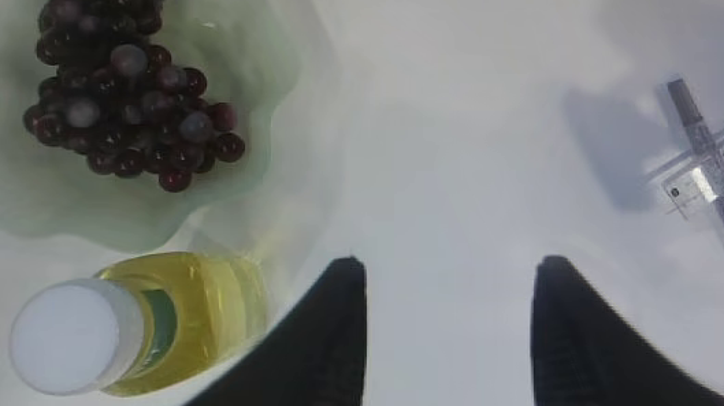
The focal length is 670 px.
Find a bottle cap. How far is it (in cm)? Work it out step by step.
Pixel: (80, 330)
Edges: (77, 280), (77, 393)
Size in pixels = 393 − 280 = 113 px
Real size ≈ 3.8 cm
Distance = focal length × real size ÷ size in pixels = 670 × 3.8 ÷ 113 = 22.5 cm
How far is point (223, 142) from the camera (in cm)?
41.4
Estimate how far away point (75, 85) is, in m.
0.388
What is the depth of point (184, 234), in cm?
44.7
